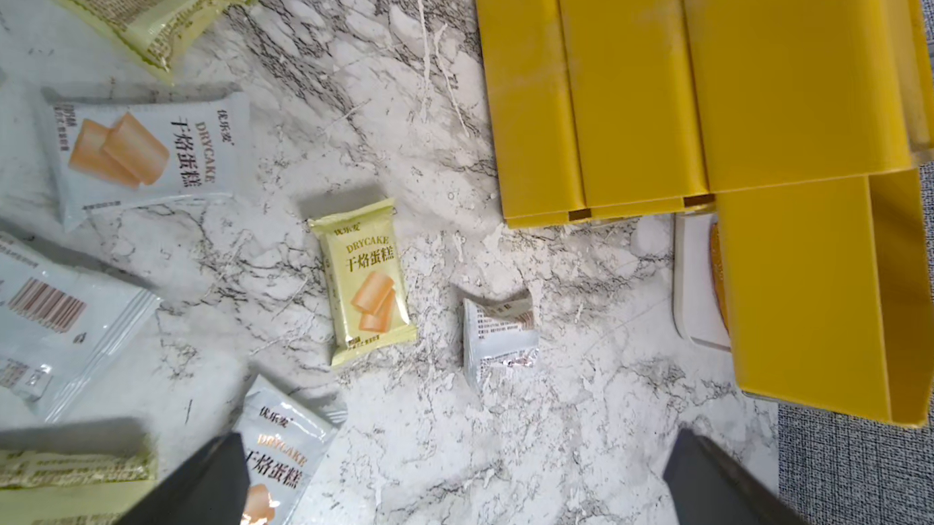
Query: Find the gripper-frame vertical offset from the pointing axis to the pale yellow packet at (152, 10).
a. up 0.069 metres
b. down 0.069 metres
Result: a. up 0.069 metres
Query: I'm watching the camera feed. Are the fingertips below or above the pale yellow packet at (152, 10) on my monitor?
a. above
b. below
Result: b. below
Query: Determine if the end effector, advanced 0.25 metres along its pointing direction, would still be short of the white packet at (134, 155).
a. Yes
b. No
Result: b. No
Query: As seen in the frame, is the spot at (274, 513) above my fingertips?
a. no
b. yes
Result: a. no
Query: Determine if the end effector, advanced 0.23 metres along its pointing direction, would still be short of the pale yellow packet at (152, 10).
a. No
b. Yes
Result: a. No
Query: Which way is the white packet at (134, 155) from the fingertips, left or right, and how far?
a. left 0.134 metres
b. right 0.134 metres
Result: a. left 0.134 metres
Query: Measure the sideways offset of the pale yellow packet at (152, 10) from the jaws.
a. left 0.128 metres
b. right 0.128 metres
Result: a. left 0.128 metres
